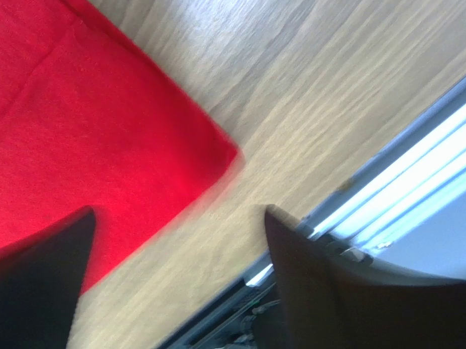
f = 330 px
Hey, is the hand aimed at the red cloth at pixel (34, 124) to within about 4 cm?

no

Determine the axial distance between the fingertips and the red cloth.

roughly 4 cm

